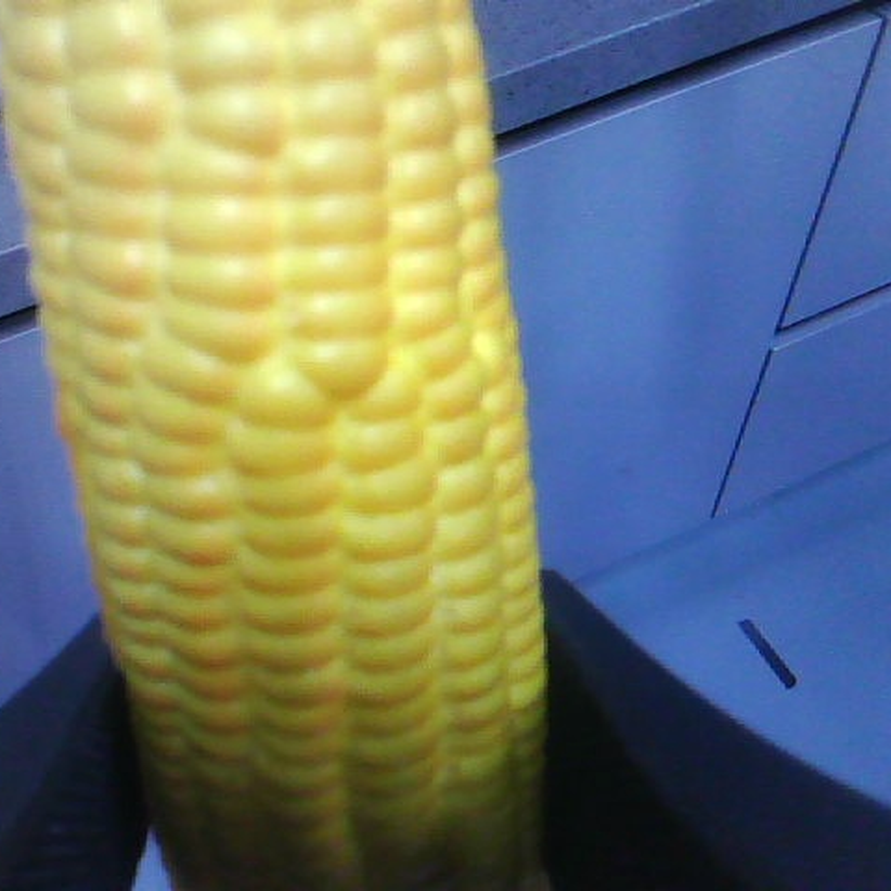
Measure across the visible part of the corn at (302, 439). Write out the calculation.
Real size ≈ 4.2 cm
Endpoints: (75, 467), (523, 413)
Apparent size = sqrt((523 - 75)^2 + (467 - 413)^2) = 451 px
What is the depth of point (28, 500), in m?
0.632
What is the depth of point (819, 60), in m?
0.639
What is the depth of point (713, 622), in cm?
112.9
